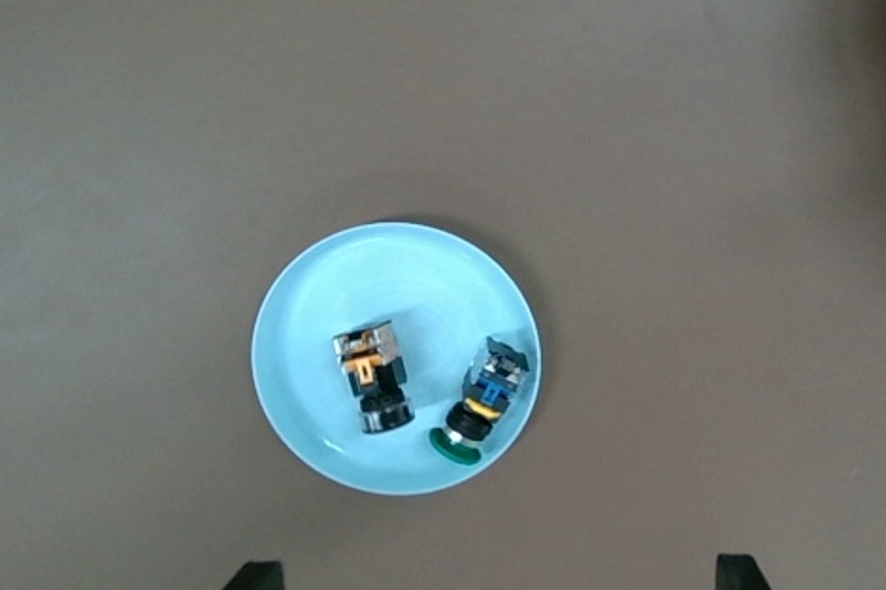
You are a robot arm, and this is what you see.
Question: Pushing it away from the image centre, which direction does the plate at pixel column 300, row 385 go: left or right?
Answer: left

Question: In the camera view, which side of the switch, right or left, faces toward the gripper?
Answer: right

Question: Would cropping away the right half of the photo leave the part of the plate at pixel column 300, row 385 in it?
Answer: yes

